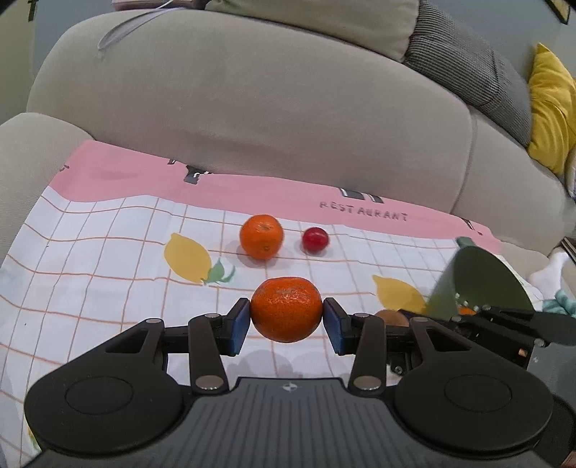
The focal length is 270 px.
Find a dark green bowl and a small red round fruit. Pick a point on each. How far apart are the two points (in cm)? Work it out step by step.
Dark green bowl: pixel (478, 281), depth ≈ 30.1 cm
Small red round fruit: pixel (315, 240), depth ≈ 30.8 cm
Difference across the image ≈ 23.9 cm
Depth difference = 30.8 − 30.1 = 0.7 cm
Distance = √(difference across the image² + depth difference²) = √(23.9² + 0.7²) = 23.9 cm
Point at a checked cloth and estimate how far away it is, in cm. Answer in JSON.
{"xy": [107, 273], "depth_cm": 22.2}
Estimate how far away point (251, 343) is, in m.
0.215
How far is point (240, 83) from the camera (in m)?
0.373
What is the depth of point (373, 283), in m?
0.303
